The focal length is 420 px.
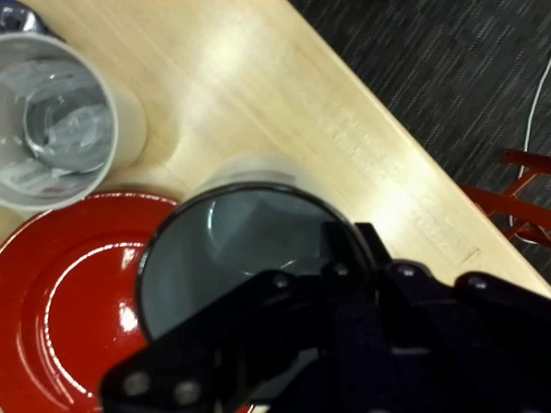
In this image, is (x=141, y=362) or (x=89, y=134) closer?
(x=141, y=362)

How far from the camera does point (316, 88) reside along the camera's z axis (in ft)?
1.19

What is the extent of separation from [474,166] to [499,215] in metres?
0.18

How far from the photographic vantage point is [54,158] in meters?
0.33

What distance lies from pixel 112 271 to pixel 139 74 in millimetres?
173

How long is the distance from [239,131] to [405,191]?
0.16 metres

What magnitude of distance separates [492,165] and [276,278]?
150.6 cm

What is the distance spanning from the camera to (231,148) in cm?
36.7

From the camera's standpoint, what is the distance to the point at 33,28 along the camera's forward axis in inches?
12.66

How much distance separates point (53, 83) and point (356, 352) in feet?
1.05

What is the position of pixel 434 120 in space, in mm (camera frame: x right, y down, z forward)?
(523, -282, 1385)

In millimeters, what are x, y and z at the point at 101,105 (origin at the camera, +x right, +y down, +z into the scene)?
(-139, -81, 338)

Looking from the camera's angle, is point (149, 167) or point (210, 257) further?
point (149, 167)

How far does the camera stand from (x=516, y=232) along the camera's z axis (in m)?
1.31

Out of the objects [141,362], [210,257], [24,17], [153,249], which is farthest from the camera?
[24,17]

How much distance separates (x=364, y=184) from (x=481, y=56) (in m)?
1.24

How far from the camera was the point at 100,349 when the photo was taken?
1.259 feet

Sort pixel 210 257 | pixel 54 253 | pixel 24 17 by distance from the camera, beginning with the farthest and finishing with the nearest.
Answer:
pixel 54 253
pixel 24 17
pixel 210 257

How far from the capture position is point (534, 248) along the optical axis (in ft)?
4.80

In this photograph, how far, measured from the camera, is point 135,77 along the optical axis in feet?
1.15

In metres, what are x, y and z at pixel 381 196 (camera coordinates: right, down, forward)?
(0.096, -0.009, 0.383)

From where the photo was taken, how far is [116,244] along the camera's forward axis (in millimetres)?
367
